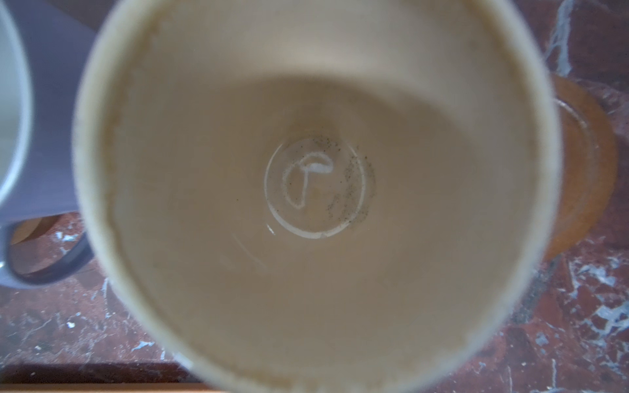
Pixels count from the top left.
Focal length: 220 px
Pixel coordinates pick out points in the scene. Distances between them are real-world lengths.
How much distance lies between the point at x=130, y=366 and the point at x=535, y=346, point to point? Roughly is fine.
It's about 31 cm.
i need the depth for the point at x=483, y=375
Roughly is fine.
I'd say 16 cm.
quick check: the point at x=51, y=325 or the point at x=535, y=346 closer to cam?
It looks like the point at x=535, y=346 is nearer.
